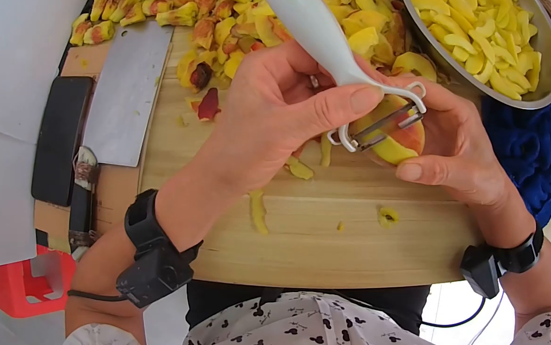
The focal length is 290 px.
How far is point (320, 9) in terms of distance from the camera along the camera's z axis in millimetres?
143

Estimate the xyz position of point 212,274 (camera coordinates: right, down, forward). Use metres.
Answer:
(-0.066, 0.103, 0.277)

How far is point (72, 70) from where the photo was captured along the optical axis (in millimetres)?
303

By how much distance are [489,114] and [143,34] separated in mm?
436

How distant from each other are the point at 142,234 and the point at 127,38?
0.26m

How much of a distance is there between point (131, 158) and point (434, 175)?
0.28m

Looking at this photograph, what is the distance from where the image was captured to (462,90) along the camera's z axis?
280mm

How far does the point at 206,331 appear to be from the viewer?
0.40 meters

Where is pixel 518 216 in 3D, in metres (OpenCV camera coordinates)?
(0.223, 0.041, 0.194)

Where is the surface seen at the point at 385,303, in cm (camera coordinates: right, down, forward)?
(18.0, 22.1, 42.3)

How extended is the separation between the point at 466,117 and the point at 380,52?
0.11m

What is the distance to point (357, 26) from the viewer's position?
245 millimetres

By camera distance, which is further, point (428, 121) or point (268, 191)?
point (268, 191)

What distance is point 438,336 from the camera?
94.1 cm

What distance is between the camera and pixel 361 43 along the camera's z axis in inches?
9.46

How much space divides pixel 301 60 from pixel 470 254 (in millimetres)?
247

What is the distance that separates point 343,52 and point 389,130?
0.06 m

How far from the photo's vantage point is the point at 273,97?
6.55 inches

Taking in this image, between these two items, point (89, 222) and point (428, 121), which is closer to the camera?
point (428, 121)

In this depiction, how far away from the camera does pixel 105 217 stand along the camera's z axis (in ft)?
0.94
